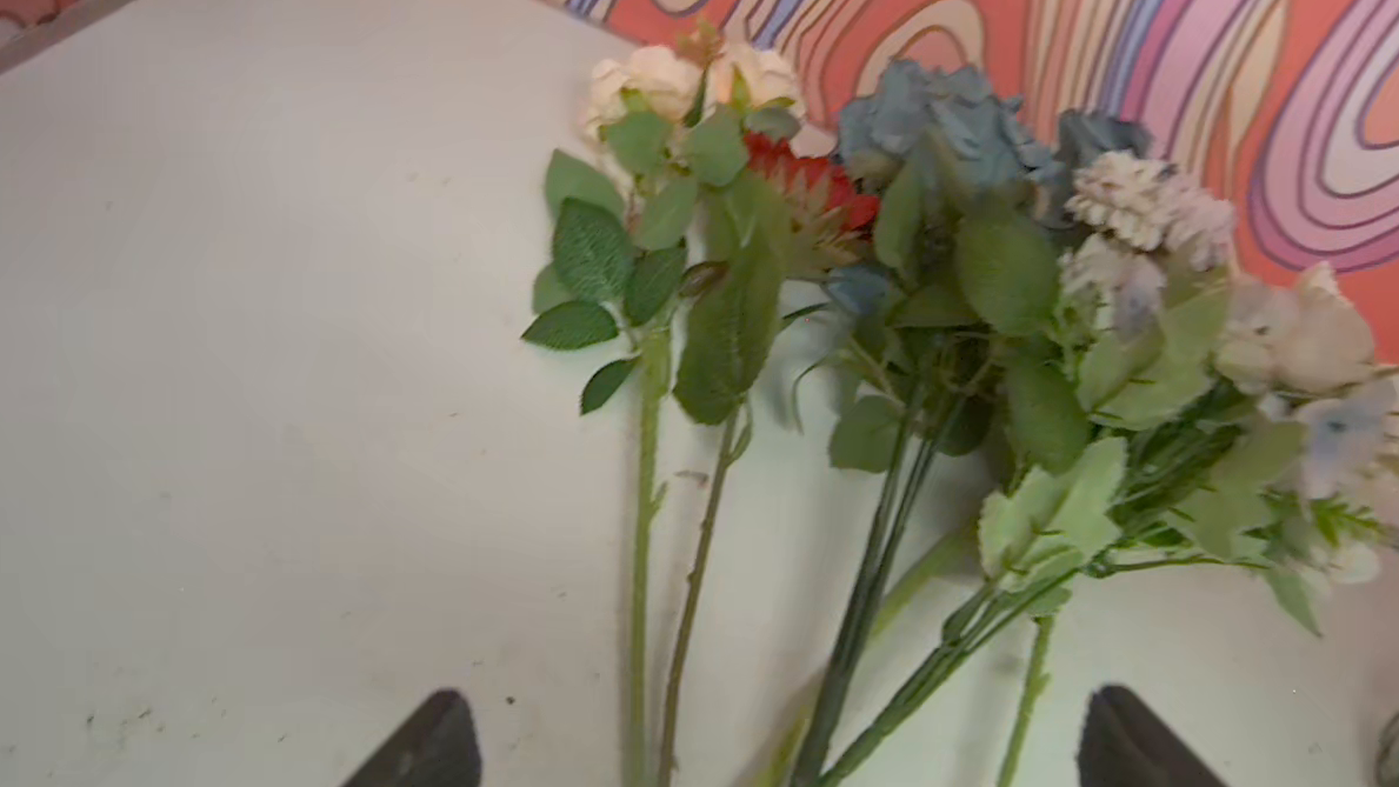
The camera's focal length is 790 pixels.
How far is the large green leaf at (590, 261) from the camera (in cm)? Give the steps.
Physical size: about 4.0 cm
Opposite edges: (583, 298), (601, 209)
Apparent size = sqrt((601 - 583)^2 + (298 - 209)^2) = 91 px
Depth = focal length * physical size / apparent size = 790 * 4.0 / 91 = 34.7 cm
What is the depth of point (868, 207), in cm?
38.2
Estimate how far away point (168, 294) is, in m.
0.294
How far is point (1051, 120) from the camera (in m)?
0.564
